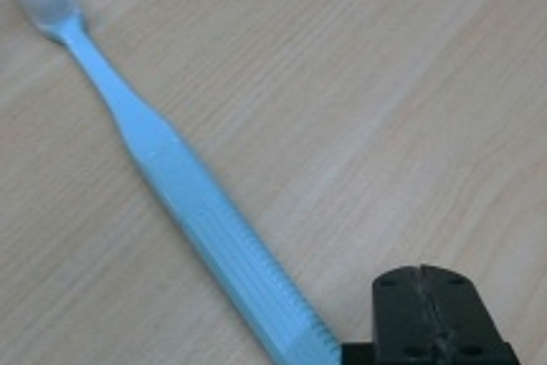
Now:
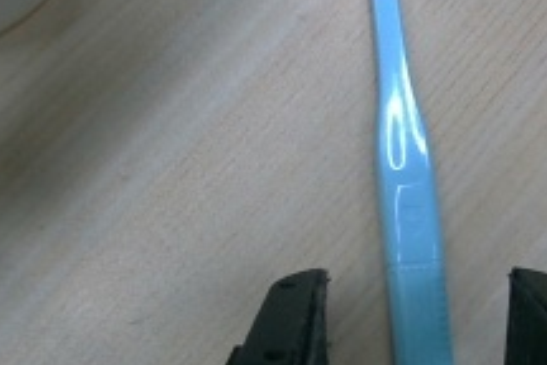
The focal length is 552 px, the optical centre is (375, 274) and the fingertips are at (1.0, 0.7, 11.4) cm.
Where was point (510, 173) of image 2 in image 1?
[242, 155]
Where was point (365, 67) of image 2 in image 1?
[99, 103]
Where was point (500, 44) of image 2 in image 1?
[217, 77]
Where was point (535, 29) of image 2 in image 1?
[249, 64]
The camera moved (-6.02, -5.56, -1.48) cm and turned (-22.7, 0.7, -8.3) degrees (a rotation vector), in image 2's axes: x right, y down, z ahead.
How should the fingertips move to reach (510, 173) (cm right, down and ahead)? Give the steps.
In image 1: (242, 155)
Lens distortion: small
Corrected for the turn = (242, 155) rotated by (22.7, -0.7, 8.3) degrees = (248, -135)
Disparity in y = -135 - 173 = -308 px
Pixels from centre = -135 - 274 = -409 px
Depth = (focal length * move down - pixels from centre * move ahead) / disparity = (552 * (-5.56) - (-409) * (-1.48)) / (-308) = (-3069.12 - 605.32) / (-308) = -3674.44 / (-308) = 11.9 cm
Right of the camera = (x - centre x) * depth / focal length = (510 - 375) * 11.9 / 552 = 2.9 cm
Down from the camera = (y - centre y) * depth / focal length = (173 - 274) * 11.9 / 552 = -2.2 cm
From the fingertips = (right, down, depth) - fingertips = (2.9, -2.2, 11.9) - (1.0, 0.7, 11.4) = (1.9, -2.9, 0.5) cm
Would closing now pinch that exact spot? no
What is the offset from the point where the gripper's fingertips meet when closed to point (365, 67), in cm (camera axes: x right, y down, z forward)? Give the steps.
In image 1: (99, 103)
Lens distortion: small
Corrected for the turn = (99, 103) rotated by (22.7, -0.7, 8.3) degrees = (69, -245)
Disparity in y = -245 - 67 = -312 px
Pixels from centre = -245 - 274 = -519 px
Depth = (focal length * move down - pixels from centre * move ahead) / disparity = (552 * (-5.56) - (-519) * (-1.48)) / (-312) = (-3069.12 - 768.12) / (-312) = -3837.24 / (-312) = 12.3 cm
Right of the camera = (x - centre x) * depth / focal length = (365 - 375) * 12.3 / 552 = -0.2 cm
Down from the camera = (y - centre y) * depth / focal length = (67 - 274) * 12.3 / 552 = -4.6 cm
From the fingertips = (right, down, depth) - fingertips = (-0.2, -4.6, 12.3) - (1.0, 0.7, 11.4) = (-1.2, -5.3, 0.9) cm
Would closing now pinch that exact spot? no
